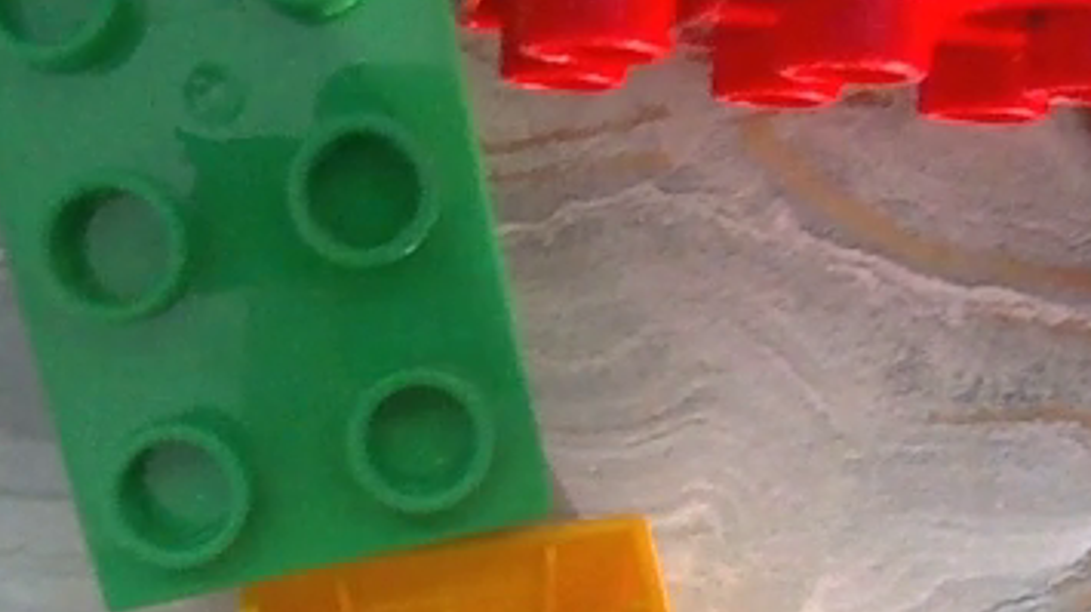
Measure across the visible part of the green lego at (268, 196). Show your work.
True size ≈ 3.1 cm
Edge pixels: (9, 253), (475, 151)
Apparent size = sqrt((475 - 9)^2 + (253 - 151)^2) = 477 px
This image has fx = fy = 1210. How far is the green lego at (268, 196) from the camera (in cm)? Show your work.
Depth = focal length * true size / apparent size = 1210 * 3.1 / 477 = 7.9 cm
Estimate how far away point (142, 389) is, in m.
0.08
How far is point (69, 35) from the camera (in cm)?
7.2
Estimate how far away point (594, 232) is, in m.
0.10
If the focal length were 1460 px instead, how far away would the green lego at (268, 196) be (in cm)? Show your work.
Depth = focal length * true size / apparent size = 1460 * 3.1 / 477 = 9.5 cm
